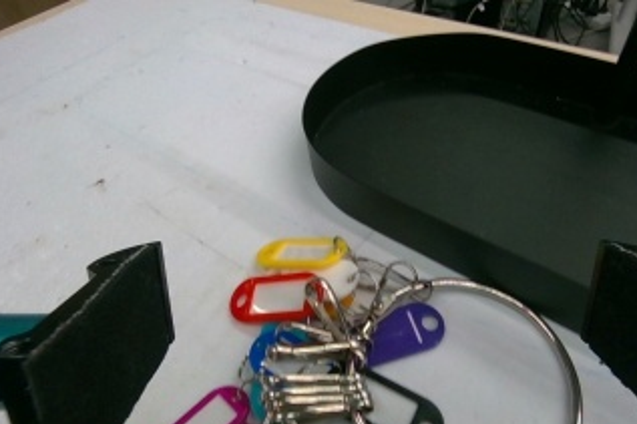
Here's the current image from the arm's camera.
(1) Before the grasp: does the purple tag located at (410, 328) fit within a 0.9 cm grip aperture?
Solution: No
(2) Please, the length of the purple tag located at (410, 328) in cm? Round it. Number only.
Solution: 3
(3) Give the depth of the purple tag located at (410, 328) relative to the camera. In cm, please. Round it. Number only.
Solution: 18
